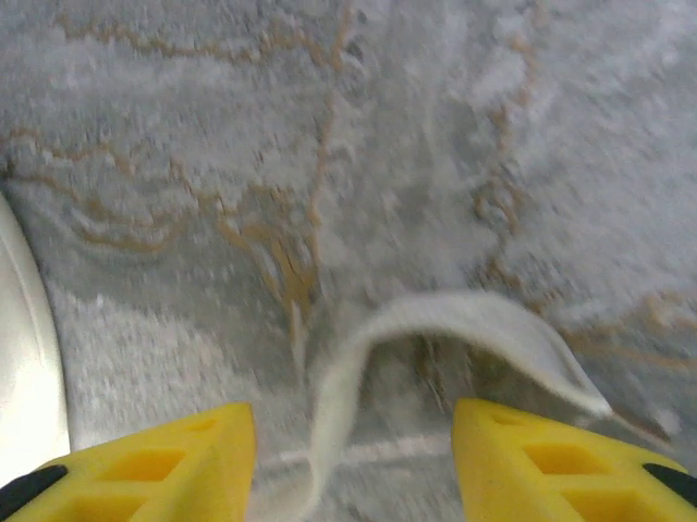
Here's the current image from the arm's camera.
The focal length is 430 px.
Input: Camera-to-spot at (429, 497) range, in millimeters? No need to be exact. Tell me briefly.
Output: I'd say 105 millimeters.
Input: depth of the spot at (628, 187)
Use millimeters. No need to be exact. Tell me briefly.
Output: Approximately 81 millimeters.
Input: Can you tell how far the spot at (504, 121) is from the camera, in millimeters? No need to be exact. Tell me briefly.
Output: Maybe 85 millimeters.
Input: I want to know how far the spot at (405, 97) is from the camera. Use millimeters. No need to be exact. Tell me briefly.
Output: Maybe 88 millimeters.
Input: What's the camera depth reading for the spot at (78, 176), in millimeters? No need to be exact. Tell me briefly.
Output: Around 113 millimeters.
